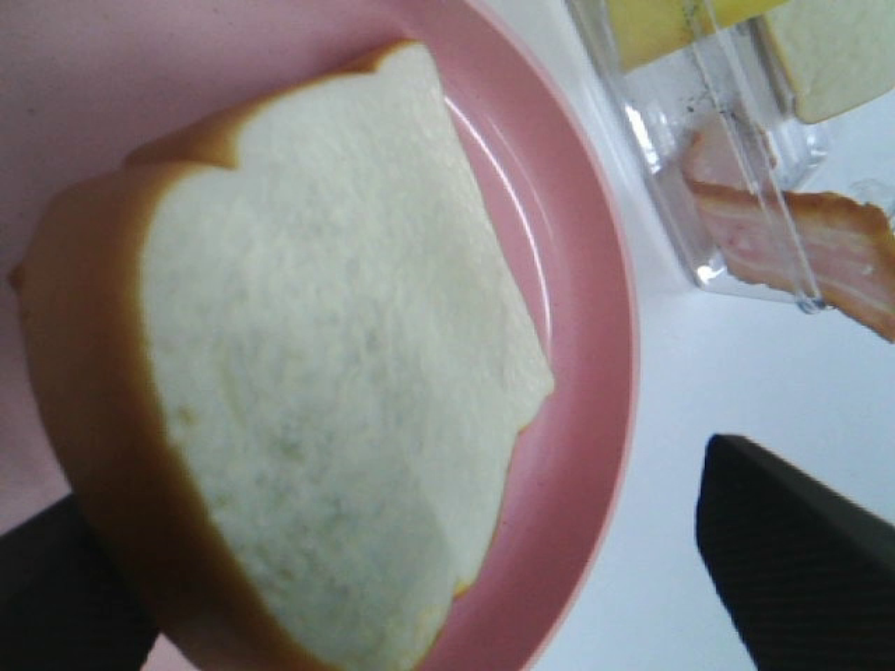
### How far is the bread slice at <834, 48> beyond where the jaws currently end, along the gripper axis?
7.4 inches from the fingertips.

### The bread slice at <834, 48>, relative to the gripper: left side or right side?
I'd say right.

